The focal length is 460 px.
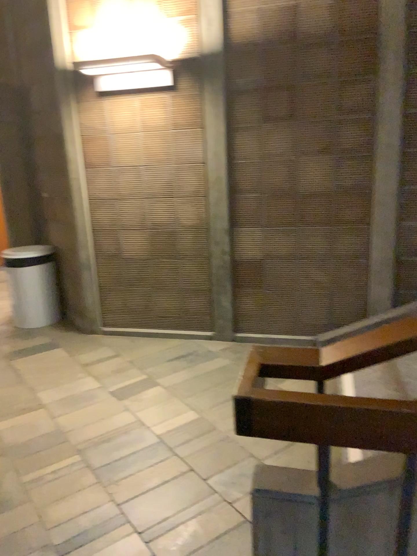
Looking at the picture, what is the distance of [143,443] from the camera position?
252 centimetres

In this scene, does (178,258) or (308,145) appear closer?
(308,145)

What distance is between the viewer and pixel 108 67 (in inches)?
135

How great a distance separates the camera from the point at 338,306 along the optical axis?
3.55m

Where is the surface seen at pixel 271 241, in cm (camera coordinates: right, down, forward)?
(49, -24, 356)

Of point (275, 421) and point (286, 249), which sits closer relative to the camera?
point (275, 421)

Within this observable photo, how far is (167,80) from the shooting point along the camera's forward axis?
342 centimetres

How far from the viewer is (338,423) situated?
43.0 inches

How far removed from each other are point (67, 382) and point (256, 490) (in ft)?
7.07

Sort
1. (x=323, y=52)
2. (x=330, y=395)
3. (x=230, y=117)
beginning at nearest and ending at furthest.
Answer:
(x=330, y=395) → (x=323, y=52) → (x=230, y=117)

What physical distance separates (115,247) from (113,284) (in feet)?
1.09

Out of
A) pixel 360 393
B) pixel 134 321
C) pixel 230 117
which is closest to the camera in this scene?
pixel 360 393

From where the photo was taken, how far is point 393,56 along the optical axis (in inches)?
119

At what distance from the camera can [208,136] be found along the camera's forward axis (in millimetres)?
3473

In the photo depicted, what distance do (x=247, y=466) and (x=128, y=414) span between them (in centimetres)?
85

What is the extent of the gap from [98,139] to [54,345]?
1.77m

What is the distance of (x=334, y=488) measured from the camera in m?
1.41

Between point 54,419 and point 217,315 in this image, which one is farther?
point 217,315

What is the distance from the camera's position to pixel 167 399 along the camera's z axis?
2971 millimetres

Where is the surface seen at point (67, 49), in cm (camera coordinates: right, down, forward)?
(-107, -170, 354)

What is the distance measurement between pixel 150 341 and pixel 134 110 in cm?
187

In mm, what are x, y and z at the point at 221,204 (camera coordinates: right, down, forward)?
(108, -525, 3582)

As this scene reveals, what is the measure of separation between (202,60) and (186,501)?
285 cm
